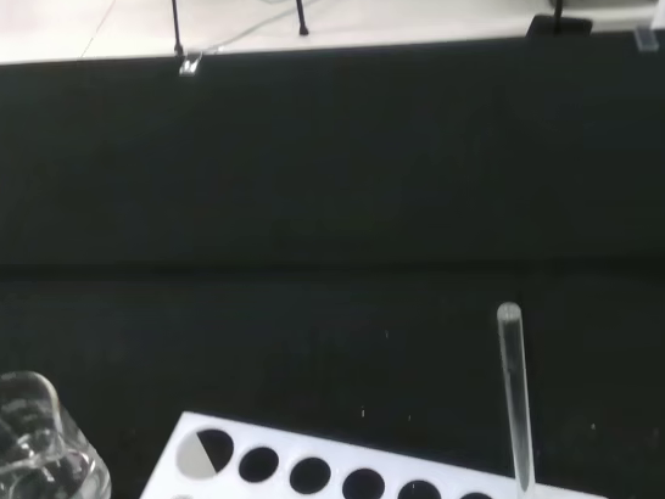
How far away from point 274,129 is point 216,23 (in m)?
1.782

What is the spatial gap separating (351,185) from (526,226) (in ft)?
0.524

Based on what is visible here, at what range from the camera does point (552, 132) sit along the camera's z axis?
26.97 inches

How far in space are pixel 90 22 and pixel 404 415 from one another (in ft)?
7.635

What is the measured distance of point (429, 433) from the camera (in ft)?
1.595

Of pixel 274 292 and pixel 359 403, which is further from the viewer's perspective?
pixel 274 292

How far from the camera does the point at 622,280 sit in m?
0.554

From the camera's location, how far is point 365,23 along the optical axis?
7.501 ft

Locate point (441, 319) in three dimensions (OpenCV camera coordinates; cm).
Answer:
(8.1, 5.2, 54.9)

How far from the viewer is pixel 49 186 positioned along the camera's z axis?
0.718 m

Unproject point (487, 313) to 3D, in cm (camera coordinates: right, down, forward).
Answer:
(11.5, 4.7, 54.8)

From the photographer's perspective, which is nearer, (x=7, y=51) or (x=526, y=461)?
(x=526, y=461)

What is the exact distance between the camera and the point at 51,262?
64.5 centimetres

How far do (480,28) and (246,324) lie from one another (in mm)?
1835

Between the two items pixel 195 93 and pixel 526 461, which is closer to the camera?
pixel 526 461

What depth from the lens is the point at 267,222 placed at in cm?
64.7

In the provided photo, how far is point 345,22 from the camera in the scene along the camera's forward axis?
2.307 metres
